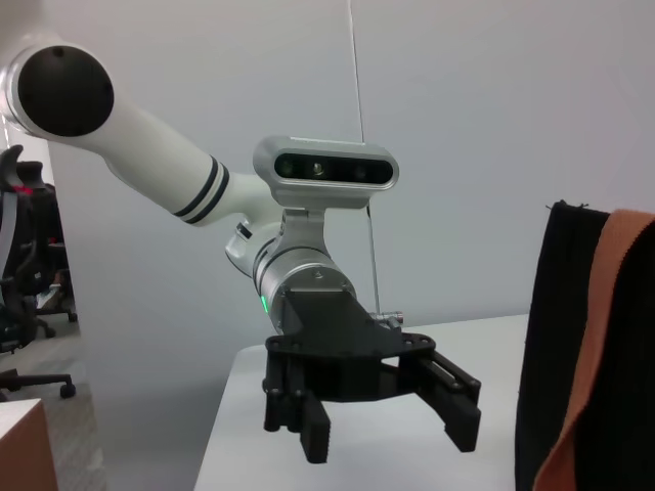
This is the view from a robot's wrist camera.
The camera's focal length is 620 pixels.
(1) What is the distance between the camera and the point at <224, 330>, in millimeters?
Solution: ~841 mm
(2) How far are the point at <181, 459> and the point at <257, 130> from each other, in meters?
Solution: ~0.467 m
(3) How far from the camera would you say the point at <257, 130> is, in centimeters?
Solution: ~79.7 cm
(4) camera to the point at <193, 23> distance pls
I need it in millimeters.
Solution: ~771 mm
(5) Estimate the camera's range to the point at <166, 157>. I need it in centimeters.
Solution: ~46.8 cm
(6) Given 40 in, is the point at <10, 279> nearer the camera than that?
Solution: no
